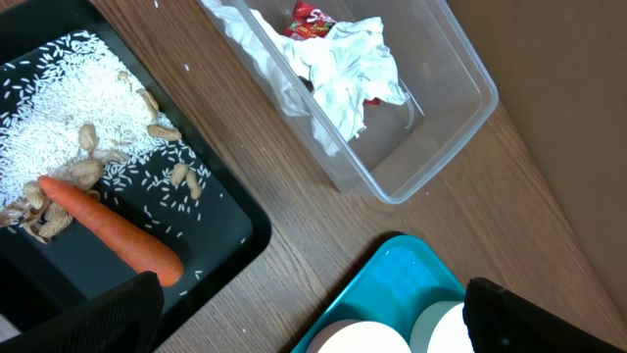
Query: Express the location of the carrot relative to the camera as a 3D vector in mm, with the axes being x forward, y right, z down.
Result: (263, -147, 59)
